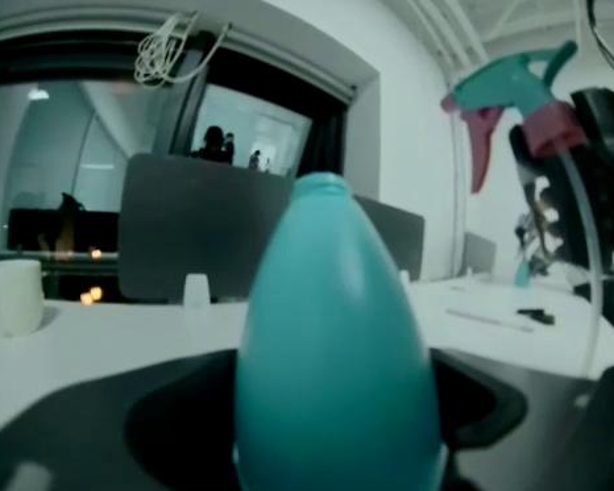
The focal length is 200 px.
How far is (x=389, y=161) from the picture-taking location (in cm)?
80.3

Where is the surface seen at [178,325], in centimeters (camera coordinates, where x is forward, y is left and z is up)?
(24.1, 17.9, -10.7)

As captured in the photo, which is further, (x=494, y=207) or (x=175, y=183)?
(x=494, y=207)

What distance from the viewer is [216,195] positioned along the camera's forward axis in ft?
1.073

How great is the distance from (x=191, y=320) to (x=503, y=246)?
6.548 feet

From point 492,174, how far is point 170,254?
2172 mm

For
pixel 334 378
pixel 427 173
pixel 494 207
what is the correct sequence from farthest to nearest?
1. pixel 494 207
2. pixel 427 173
3. pixel 334 378

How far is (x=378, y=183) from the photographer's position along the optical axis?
2.547 ft

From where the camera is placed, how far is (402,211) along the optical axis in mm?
559

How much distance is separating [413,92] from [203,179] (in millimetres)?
1332

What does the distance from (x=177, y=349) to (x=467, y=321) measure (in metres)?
0.440

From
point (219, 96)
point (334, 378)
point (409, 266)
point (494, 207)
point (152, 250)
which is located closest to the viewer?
point (334, 378)

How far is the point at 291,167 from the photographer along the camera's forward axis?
1172 mm

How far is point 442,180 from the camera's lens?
116.7 cm

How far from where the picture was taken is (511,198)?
1.115 m

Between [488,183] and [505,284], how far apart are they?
120.0cm

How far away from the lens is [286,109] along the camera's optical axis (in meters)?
1.067

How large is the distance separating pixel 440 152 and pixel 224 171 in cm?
148.9

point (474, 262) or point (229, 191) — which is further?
point (474, 262)

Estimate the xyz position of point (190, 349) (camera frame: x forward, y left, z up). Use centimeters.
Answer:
(18.9, 13.1, -11.1)

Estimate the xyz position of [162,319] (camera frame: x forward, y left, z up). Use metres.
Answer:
(0.253, 0.214, -0.104)

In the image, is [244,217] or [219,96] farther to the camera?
[219,96]

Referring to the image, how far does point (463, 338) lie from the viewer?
0.699ft
